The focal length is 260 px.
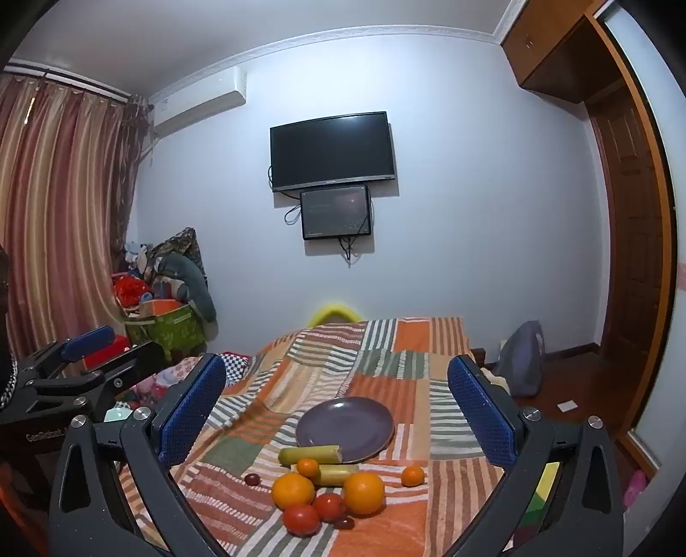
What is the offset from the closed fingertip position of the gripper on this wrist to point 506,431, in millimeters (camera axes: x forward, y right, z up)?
(-64, 56, -13)

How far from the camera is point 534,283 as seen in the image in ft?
4.558

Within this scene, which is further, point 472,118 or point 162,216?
point 162,216

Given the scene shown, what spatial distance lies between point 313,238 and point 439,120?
43.01 inches

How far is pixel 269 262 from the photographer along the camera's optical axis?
5.405 ft

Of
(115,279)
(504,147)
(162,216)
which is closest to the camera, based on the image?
(504,147)

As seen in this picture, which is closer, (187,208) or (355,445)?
(355,445)

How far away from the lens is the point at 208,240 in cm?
169.2

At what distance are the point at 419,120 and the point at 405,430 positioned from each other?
5.319 ft

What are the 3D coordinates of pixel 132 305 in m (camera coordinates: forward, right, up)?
(1.396, -1.364, -0.145)

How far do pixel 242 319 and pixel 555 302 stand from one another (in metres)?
2.211

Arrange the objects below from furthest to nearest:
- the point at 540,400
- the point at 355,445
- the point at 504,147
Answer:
the point at 504,147, the point at 540,400, the point at 355,445

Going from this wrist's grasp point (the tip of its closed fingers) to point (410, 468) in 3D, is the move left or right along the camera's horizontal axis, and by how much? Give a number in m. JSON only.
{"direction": "right", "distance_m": 0.115}

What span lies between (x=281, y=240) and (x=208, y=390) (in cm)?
157.2

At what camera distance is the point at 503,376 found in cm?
129.4

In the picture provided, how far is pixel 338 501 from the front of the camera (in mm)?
269

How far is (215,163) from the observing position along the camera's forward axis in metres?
1.600

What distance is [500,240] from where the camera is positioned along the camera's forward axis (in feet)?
4.560

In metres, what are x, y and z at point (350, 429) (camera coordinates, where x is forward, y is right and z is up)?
(0.470, 0.030, -0.289)

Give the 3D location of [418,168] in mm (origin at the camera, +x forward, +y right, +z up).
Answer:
(1405, 492, 682)

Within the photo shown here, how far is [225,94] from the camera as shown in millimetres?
1374

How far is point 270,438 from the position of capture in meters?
0.449

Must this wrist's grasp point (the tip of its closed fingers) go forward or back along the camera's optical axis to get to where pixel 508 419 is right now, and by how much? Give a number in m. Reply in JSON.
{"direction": "back", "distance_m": 0.062}

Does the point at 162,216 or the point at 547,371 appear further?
the point at 162,216

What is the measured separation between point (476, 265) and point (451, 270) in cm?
16.7

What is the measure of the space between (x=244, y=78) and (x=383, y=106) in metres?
1.052

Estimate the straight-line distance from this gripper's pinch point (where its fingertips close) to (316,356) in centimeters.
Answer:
65.3
